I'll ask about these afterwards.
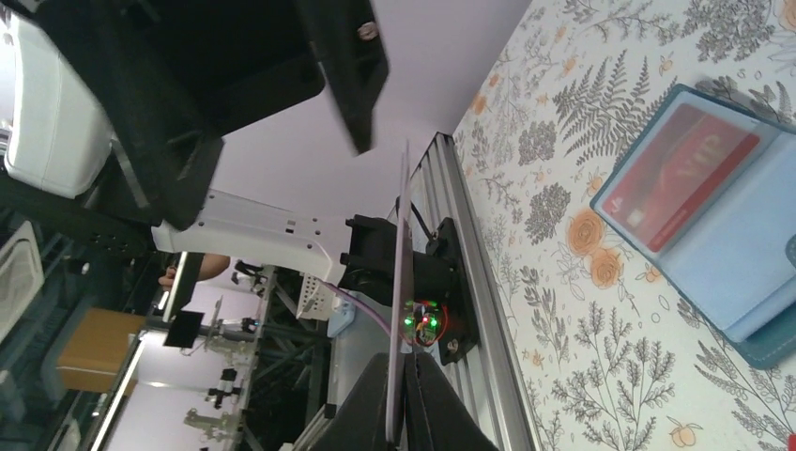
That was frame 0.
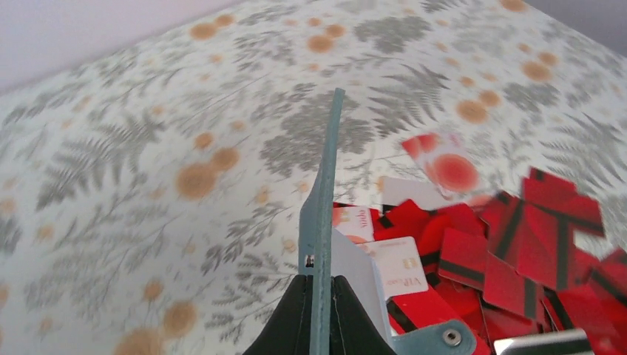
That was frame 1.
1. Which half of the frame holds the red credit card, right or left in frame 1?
right
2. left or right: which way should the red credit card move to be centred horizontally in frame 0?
left
